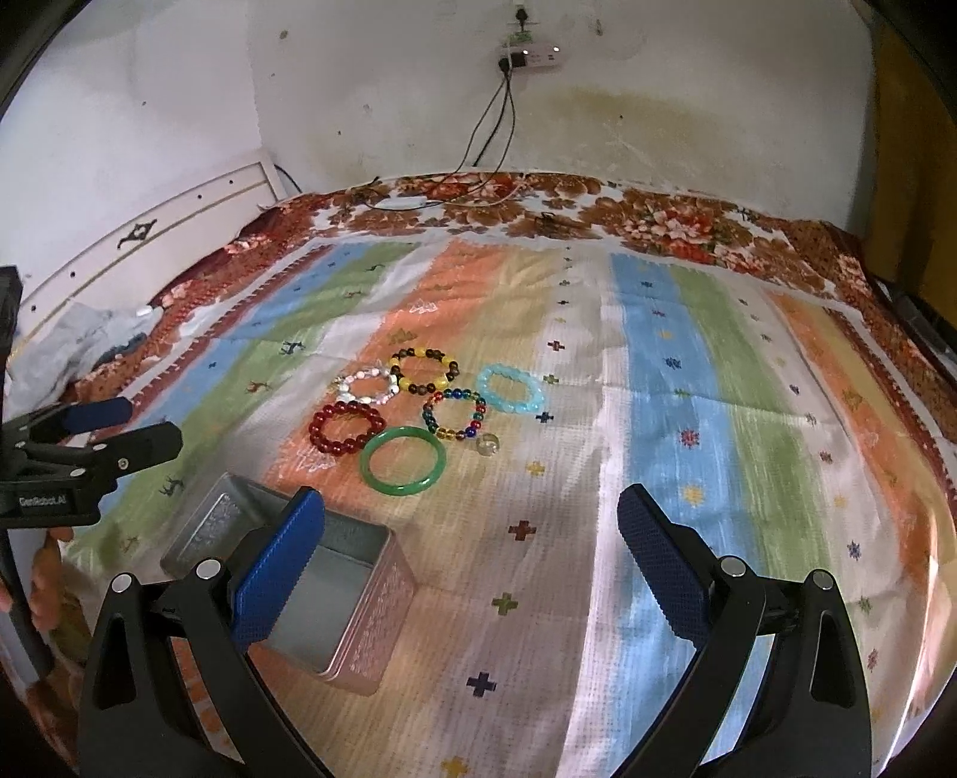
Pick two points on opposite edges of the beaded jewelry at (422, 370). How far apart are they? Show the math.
True size ≈ 7.1 cm
Endpoints: (393, 375), (457, 365)
Apparent size = √((457 − 393)² + (375 − 365)²) = 65 px
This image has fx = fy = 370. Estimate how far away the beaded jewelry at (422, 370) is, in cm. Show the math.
Depth = focal length × true size / apparent size = 370 × 7.1 / 65 = 40.4 cm
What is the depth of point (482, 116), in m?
0.835
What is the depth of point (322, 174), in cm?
105.3
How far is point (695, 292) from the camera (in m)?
0.526
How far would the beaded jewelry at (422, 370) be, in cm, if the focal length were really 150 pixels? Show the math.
Depth = focal length × true size / apparent size = 150 × 7.1 / 65 = 16.4 cm
